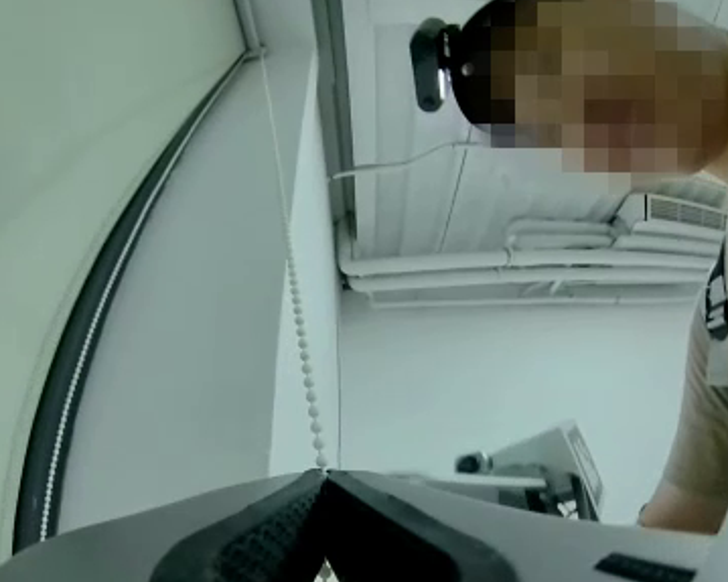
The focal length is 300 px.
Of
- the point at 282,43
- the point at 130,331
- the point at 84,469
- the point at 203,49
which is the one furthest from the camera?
the point at 282,43

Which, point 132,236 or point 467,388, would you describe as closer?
point 132,236

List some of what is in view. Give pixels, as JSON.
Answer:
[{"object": "stand", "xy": [534, 465]}]

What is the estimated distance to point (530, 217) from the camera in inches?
79.70

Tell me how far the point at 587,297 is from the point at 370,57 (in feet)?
7.314

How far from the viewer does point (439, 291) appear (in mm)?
2160

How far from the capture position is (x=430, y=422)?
1.727 meters

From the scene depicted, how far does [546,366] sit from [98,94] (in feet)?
7.976

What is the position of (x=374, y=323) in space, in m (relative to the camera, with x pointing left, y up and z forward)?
(-0.071, -0.218, 2.071)

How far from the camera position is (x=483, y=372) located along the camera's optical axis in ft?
6.297

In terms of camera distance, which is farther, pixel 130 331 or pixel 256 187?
pixel 256 187

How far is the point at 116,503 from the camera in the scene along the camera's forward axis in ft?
0.603

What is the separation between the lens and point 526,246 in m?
1.845

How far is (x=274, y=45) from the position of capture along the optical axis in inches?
33.92

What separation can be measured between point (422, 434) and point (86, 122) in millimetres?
1894

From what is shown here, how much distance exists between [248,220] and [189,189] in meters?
0.160

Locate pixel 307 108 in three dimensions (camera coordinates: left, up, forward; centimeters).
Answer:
(10.8, 38.1, 59.1)

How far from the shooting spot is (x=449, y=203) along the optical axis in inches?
75.49
